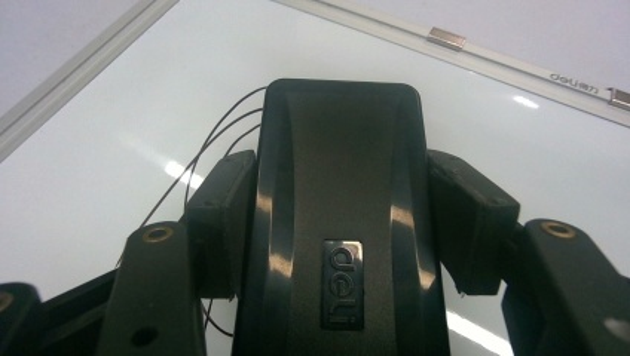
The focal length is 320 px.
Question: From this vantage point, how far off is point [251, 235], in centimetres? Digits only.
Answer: 8.0

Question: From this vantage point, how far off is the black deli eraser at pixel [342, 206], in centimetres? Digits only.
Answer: 8.1

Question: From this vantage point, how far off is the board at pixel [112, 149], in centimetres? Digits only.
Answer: 14.2

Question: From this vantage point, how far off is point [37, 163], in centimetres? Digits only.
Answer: 13.9

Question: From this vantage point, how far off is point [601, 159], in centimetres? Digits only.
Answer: 14.3

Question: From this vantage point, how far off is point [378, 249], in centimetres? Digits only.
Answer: 7.6

